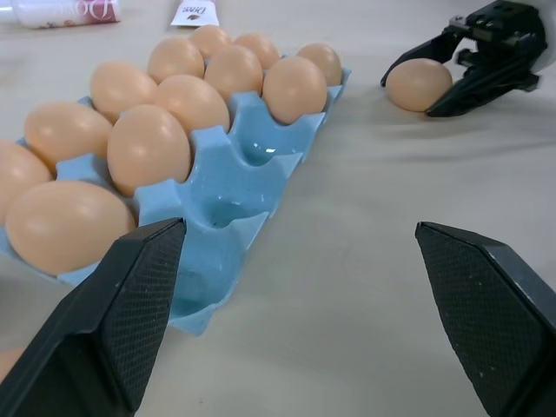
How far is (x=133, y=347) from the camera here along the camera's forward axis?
0.216ft

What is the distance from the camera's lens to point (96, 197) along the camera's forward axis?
0.458ft

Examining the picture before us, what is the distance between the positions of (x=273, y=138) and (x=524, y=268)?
0.163 m

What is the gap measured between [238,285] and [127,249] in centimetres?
9.0

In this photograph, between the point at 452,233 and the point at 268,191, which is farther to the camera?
the point at 268,191

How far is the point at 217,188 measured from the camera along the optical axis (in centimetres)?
17.8

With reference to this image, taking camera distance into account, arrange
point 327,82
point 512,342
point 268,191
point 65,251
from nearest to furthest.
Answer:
point 512,342 → point 65,251 → point 268,191 → point 327,82

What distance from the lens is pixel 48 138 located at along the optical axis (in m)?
0.166

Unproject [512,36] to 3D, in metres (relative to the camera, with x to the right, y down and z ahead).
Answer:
(0.170, -0.125, 0.244)

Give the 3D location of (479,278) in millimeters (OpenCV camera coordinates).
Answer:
(43, 15, 72)

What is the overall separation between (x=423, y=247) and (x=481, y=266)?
1.15 inches

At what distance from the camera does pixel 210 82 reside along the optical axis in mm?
227

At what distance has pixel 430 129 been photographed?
10.28 inches

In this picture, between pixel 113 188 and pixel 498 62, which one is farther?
pixel 498 62

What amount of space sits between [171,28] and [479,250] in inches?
19.11

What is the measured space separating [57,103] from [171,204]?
9.0 centimetres

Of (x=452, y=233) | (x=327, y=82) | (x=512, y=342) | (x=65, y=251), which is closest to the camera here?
(x=512, y=342)

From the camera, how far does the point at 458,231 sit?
0.089m

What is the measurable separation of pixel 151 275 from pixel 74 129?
0.133 meters

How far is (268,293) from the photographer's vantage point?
0.155m

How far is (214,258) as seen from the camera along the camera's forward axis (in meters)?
0.151

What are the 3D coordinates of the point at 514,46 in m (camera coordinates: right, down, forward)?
(0.170, -0.118, 0.243)
